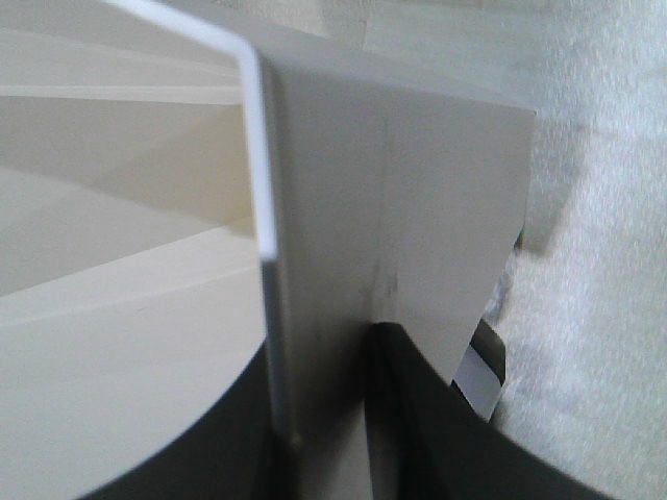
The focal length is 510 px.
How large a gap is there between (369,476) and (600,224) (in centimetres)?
59.8

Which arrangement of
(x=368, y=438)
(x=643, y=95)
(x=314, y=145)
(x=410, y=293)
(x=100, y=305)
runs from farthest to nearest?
(x=643, y=95)
(x=100, y=305)
(x=410, y=293)
(x=368, y=438)
(x=314, y=145)

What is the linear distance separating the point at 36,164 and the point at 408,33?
1.759 feet

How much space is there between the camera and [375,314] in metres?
0.141

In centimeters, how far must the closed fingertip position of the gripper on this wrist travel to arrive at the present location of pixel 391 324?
2.0

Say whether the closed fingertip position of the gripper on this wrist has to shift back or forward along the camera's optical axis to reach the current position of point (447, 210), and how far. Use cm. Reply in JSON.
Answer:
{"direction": "forward", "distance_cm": 7.9}

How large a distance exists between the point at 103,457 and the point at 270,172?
0.229m

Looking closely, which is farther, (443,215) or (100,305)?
(100,305)

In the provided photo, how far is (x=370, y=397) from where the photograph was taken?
121 millimetres

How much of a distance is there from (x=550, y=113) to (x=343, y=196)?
2.162 feet

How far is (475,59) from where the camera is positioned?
69.5 centimetres

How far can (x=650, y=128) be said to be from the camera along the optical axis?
618 millimetres

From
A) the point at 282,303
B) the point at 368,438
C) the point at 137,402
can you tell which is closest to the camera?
the point at 282,303

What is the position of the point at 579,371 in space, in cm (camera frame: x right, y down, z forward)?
(31.6, 18.1, 68.3)

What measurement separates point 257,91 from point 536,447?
767 mm

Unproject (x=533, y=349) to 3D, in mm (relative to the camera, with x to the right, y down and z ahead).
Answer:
(265, 158, 708)

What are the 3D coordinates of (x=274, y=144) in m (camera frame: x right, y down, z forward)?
(-0.012, -0.017, 0.097)

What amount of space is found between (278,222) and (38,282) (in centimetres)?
36.4

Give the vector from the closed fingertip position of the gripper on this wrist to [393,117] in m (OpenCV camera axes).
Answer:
(0.015, -0.062, 0.023)

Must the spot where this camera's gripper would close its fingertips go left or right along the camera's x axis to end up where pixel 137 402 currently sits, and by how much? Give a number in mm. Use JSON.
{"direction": "left", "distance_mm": 113}

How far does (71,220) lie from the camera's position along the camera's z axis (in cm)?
38.0

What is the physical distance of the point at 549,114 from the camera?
0.667 m

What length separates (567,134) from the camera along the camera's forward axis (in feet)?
2.160

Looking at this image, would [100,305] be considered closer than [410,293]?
No

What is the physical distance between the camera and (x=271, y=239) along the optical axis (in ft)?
0.261

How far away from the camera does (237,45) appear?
0.437 feet

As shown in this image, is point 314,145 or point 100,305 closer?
point 314,145
